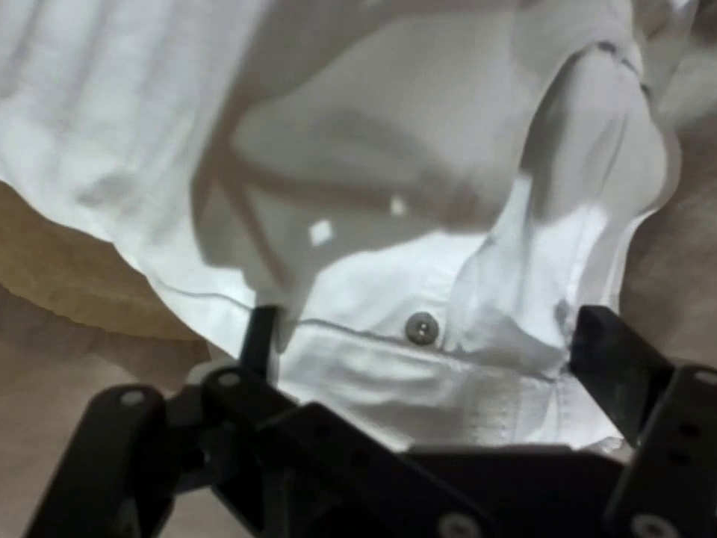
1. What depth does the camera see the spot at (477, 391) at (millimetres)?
The range from the camera to the spot at (477, 391) is 146 millimetres.
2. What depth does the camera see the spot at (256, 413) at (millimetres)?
The range from the camera to the spot at (256, 413) is 101 millimetres.
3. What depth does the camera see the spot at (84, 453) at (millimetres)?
The range from the camera to the spot at (84, 453) is 89 millimetres.
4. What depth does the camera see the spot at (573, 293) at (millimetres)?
The range from the camera to the spot at (573, 293) is 148 millimetres.
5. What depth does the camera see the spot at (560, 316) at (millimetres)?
The range from the camera to the spot at (560, 316) is 147 millimetres.
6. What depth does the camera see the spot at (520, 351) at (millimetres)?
The range from the camera to the spot at (520, 351) is 147 millimetres.
